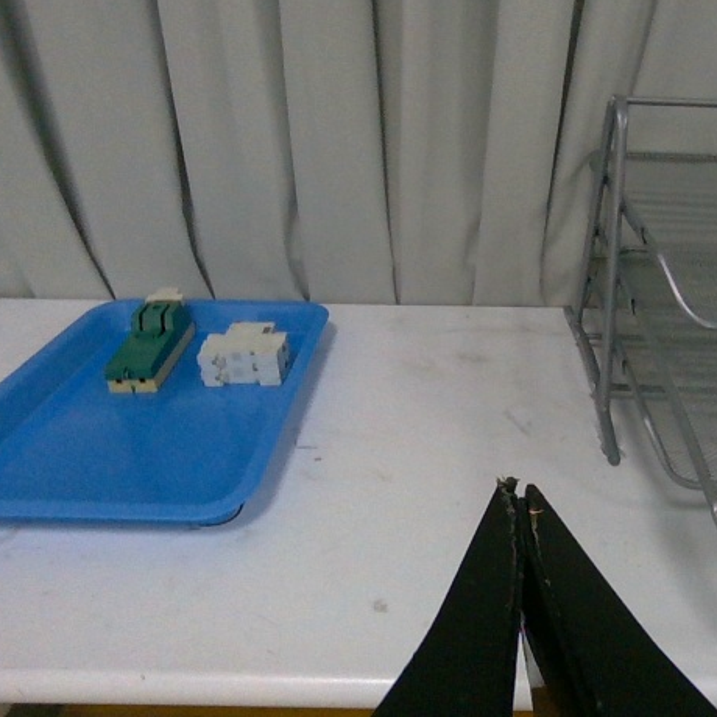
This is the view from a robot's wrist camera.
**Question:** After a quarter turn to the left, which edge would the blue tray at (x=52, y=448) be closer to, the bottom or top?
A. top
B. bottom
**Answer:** B

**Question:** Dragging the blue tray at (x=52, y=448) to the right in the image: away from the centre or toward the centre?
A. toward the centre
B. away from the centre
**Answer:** A

